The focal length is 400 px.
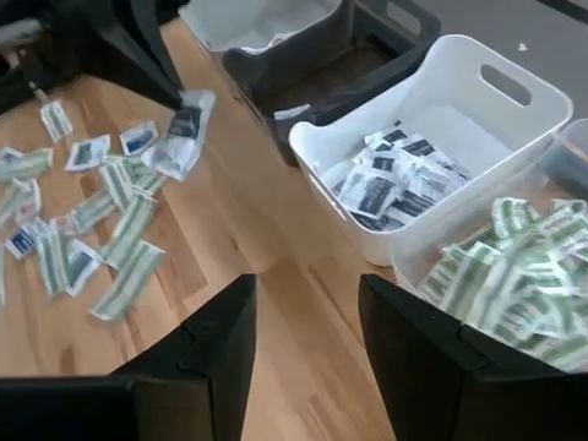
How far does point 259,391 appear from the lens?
12.69 inches

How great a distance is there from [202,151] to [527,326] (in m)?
0.364

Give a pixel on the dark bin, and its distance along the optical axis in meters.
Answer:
(336, 55), 0.499 meters

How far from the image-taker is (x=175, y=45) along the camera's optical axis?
58.6 centimetres

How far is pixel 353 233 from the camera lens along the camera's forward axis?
1.092 feet

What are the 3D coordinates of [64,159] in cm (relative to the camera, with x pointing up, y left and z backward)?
(8.0, 30.4, -50.6)

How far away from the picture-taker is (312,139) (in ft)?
1.224

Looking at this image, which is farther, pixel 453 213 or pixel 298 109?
pixel 298 109

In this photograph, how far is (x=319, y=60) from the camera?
492mm

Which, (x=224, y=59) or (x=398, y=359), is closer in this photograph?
(x=398, y=359)

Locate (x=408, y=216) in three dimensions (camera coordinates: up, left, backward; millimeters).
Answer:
(4, -98, -347)

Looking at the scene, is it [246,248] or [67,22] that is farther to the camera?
[246,248]

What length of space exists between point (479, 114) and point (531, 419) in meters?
0.405

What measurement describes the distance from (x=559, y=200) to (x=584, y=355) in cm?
12.8

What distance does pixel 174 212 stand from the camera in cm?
42.9

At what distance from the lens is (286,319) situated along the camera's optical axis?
34.9cm

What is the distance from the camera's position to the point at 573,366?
0.288 metres

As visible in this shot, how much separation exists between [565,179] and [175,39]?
0.539 meters
